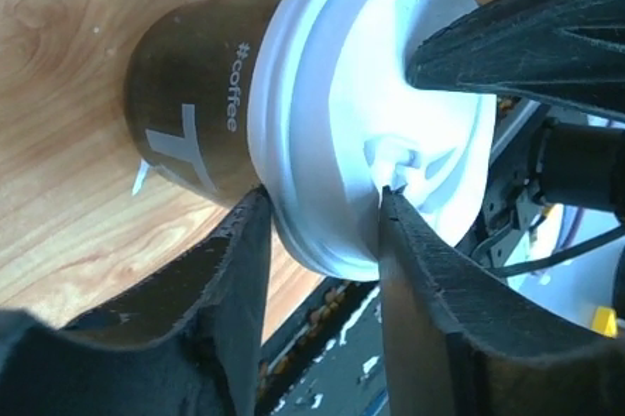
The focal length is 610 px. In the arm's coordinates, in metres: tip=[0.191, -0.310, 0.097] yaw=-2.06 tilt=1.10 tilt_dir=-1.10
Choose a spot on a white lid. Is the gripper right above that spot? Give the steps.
White lid: pixel (354, 133)
Where the gripper would land: (198, 180)
Offset right in the image ≈ -0.002 m
Offset up in the image ≈ 0.018 m
Image right, in the arm's axes = (cos(yaw), sin(yaw)) = (cos(-2.06), sin(-2.06)) = (-0.470, -0.883)
Image up, in the arm's axes = (-sin(yaw), cos(yaw)) = (0.883, -0.470)
Move = offset right · image right + offset up · image up = -0.002 · (-0.470, -0.883) + 0.018 · (0.883, -0.470) = (0.017, -0.007) m
Target = tip + move = (0.191, -0.310) + (0.017, -0.007) = (0.208, -0.317) m
Distance to move = √(0.017² + (-0.007)²) = 0.018 m
Lined up (within 0.02 m)? 0.018 < 0.02, so yes
